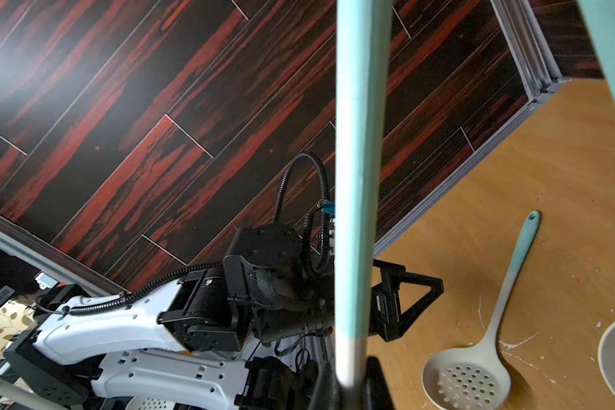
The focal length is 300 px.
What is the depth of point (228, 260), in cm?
27.1
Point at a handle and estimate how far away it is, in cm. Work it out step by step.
Location: (533, 219)
Edges: (487, 340), (536, 210)
Apparent size = sqrt((536 - 487)^2 + (340 - 210)^2) = 139 px
Physical size ≈ 20.9 cm
Distance from the camera = focal length * physical size / apparent size = 300 * 20.9 / 139 = 45.1 cm
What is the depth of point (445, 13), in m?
0.596
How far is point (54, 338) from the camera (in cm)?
33.8
